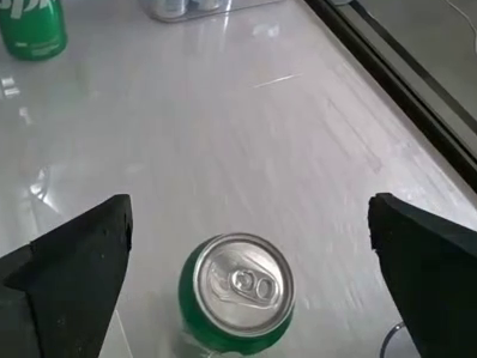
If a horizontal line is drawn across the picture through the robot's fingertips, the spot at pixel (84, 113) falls above it.
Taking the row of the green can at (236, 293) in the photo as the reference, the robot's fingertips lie above it.
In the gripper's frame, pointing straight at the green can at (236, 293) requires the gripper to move down.
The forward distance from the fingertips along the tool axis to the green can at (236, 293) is 6.4 cm.
